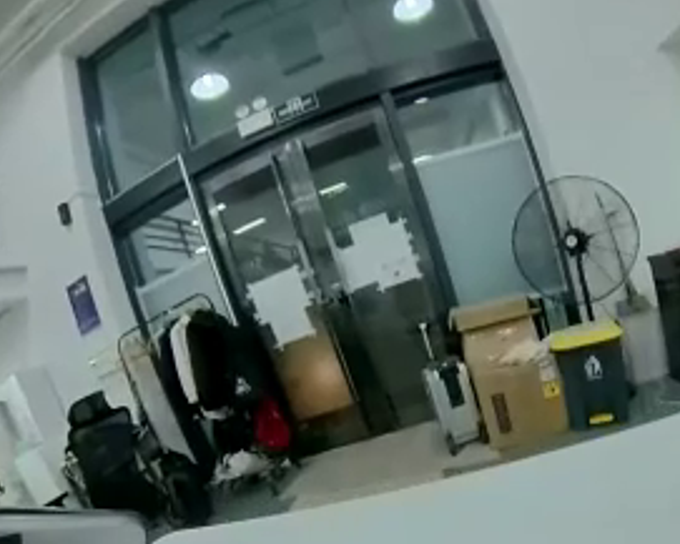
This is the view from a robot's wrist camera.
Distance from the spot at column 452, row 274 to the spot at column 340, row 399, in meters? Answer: 1.325 m.
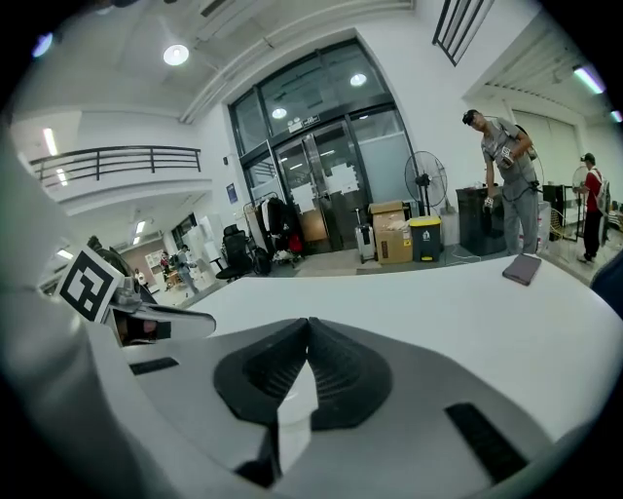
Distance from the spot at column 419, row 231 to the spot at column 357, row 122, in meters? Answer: 2.194 m.
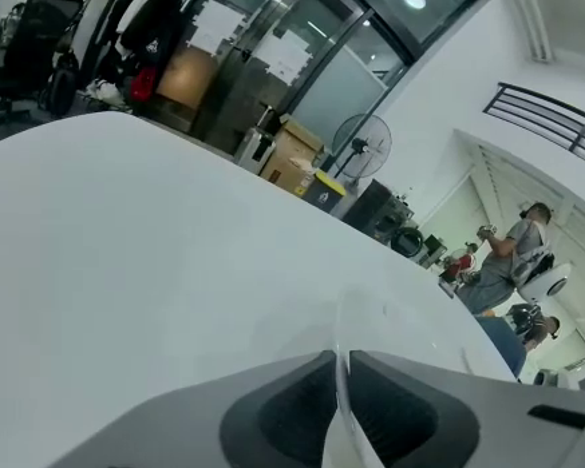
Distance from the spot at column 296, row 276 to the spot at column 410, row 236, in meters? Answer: 2.742 m.
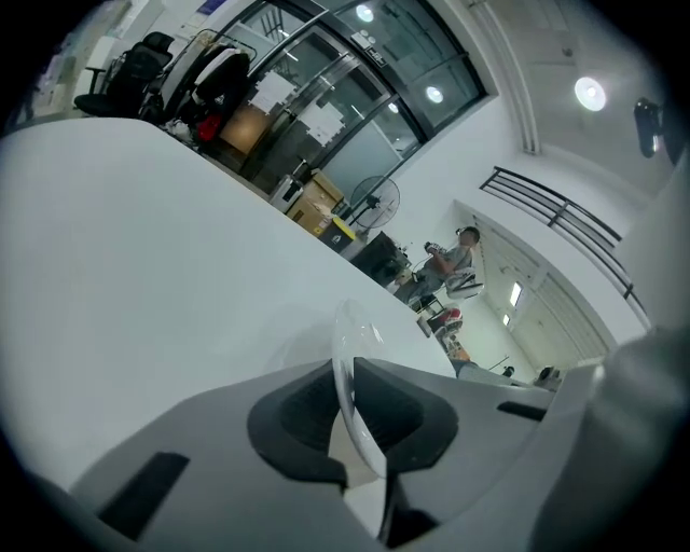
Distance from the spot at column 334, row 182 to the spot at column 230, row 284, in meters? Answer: 2.765 m.
